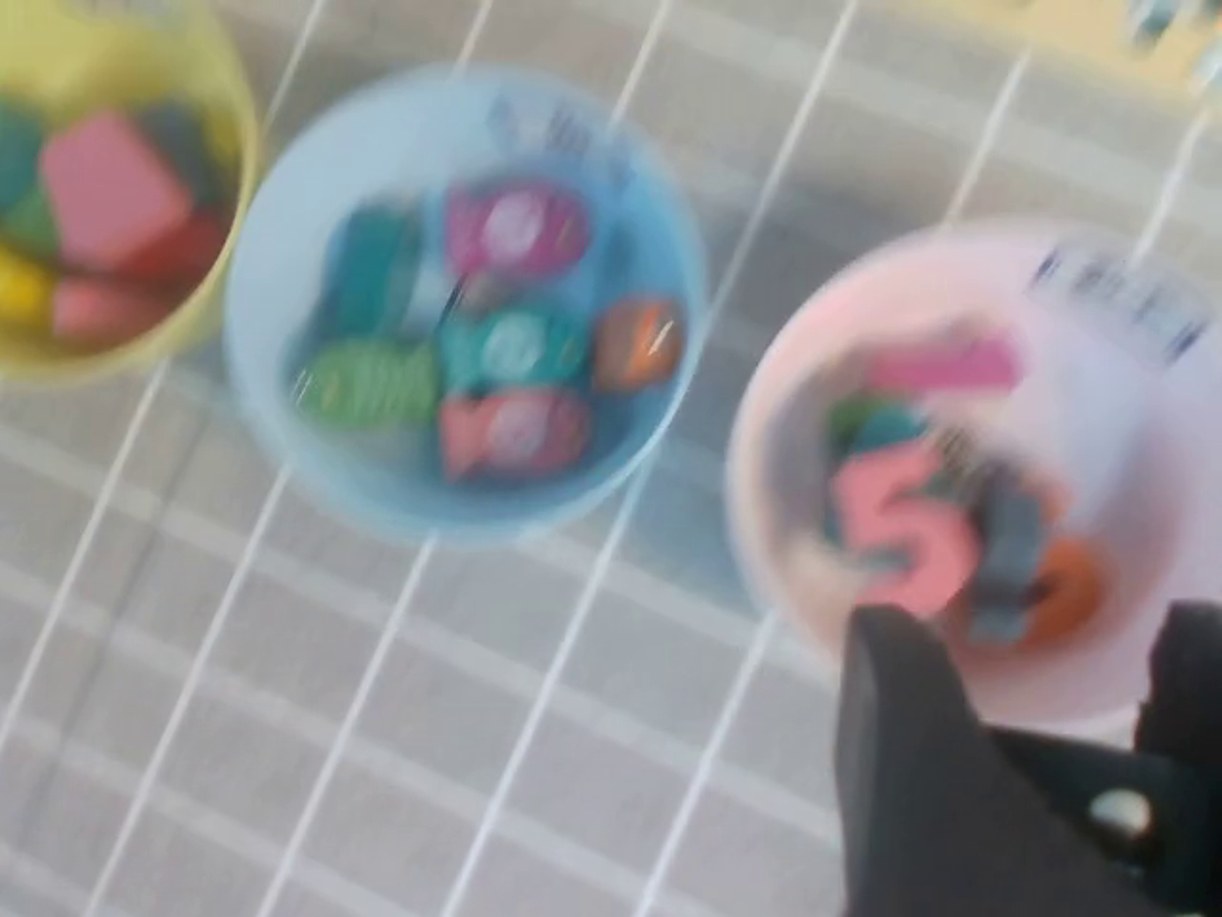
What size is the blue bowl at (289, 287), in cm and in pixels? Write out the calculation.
True size: about 12.0 cm
Edges: (226, 303), (705, 303)
Apparent size = 705 - 226 = 479 px
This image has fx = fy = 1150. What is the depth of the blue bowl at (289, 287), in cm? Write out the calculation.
Distance = focal length * true size / apparent size = 1150 * 12.0 / 479 = 28.8 cm
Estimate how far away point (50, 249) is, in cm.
33.1
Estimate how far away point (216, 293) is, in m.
0.30
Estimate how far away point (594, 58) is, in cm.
33.3
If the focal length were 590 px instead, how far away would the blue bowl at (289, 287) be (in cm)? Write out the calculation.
Distance = focal length * true size / apparent size = 590 * 12.0 / 479 = 14.8 cm
